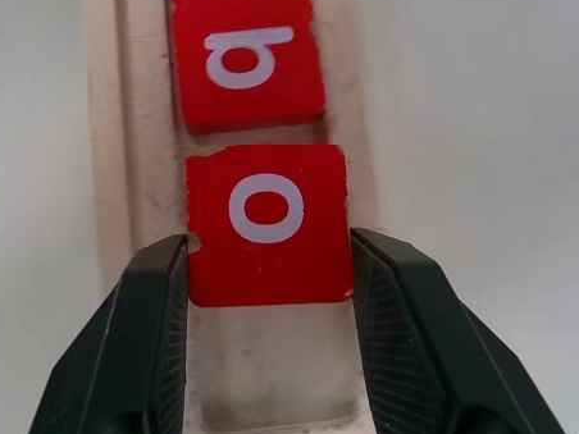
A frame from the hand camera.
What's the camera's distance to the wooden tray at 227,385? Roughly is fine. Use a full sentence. Looking through the camera, the wooden tray at 227,385 is about 11 cm away.
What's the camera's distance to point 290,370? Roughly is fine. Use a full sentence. Seen from the camera, point 290,370 lies at a depth of 11 cm.
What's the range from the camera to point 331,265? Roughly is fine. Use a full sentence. The depth of point 331,265 is 10 cm.
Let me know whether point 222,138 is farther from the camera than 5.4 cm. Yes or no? Yes
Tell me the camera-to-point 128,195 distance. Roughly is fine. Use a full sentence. Measured from the camera, point 128,195 is 11 cm away.
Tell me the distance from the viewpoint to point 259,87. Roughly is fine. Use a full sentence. The range from the camera to point 259,87 is 11 cm.
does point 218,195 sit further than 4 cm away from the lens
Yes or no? Yes
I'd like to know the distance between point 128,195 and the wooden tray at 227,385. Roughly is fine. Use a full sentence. The wooden tray at 227,385 lies at a distance from point 128,195 of about 5 cm.
